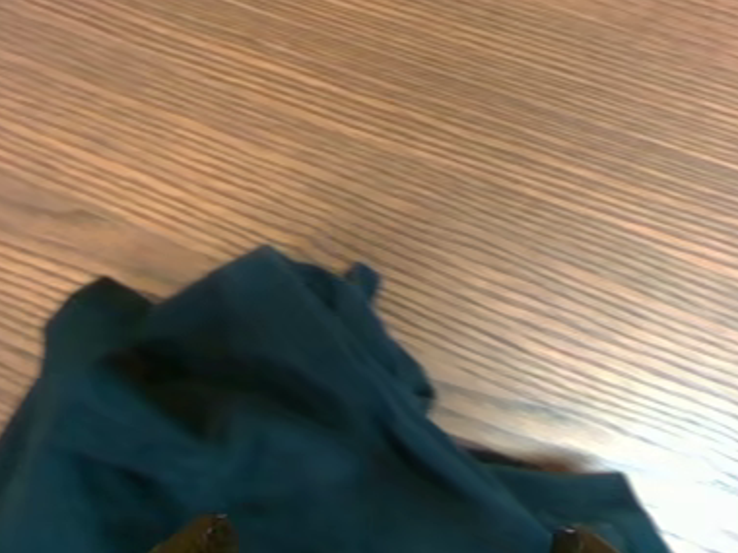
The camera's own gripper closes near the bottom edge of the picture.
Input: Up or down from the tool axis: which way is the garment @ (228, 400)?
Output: You'd move down.
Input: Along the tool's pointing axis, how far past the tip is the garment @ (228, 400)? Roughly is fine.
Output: Roughly 11cm ahead of the tips.
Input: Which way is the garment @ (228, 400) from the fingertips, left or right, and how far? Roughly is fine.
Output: From here, 6cm to the left.
